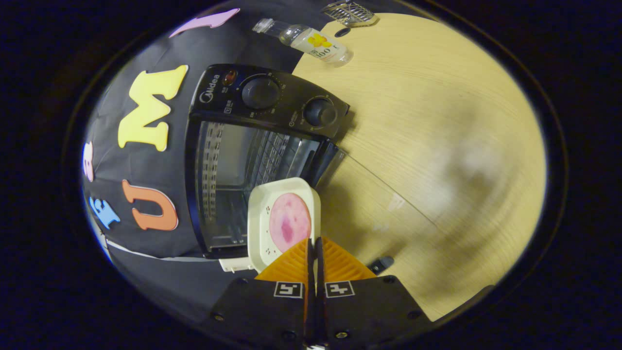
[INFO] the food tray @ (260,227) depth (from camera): 9in.
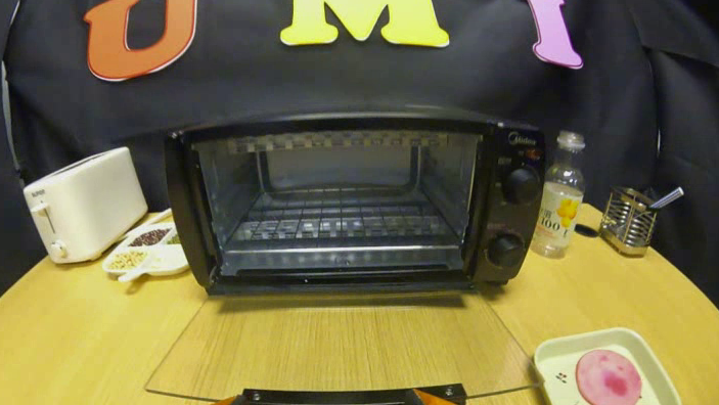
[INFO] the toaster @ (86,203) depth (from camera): 14in.
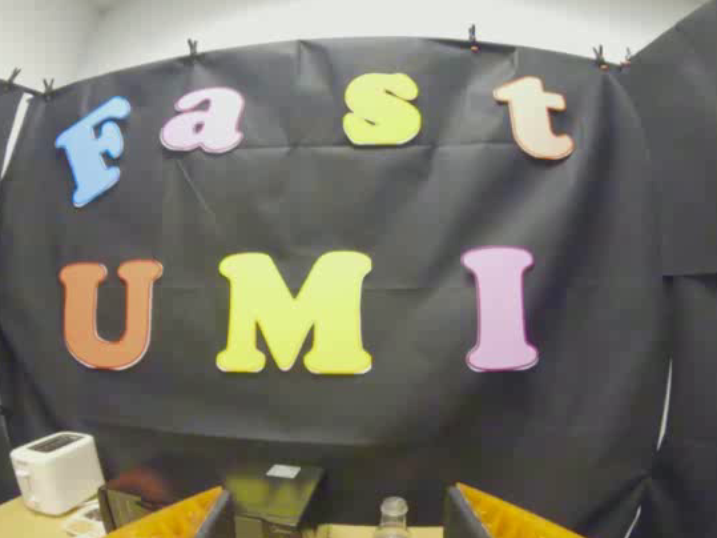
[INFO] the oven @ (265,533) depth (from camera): 18in.
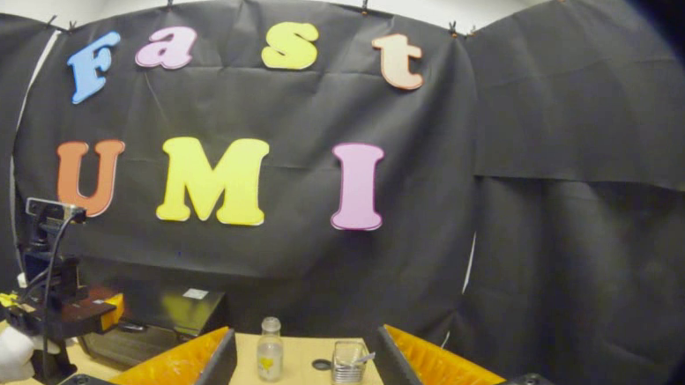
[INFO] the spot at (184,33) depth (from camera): 32in.
